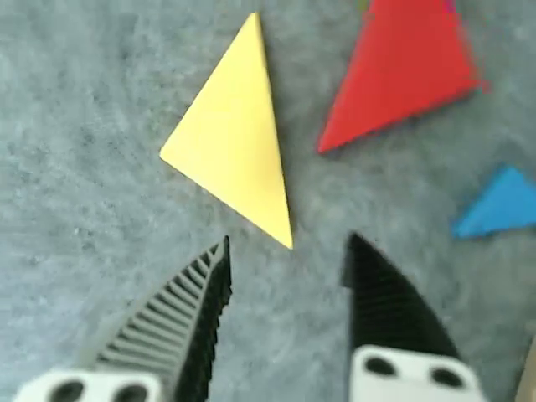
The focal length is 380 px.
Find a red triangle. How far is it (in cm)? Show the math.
Position in the image: (402, 70)
Endpoints: (363, 21), (402, 117)
Apparent size = sqrt((402 - 363)^2 + (117 - 21)^2) = 104 px
Real size ≈ 3.7 cm
Distance from the camera = focal length * real size / apparent size = 380 * 3.7 / 104 = 13.5 cm
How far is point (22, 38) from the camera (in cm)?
14.2
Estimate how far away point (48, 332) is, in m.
0.17
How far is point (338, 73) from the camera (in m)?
0.14
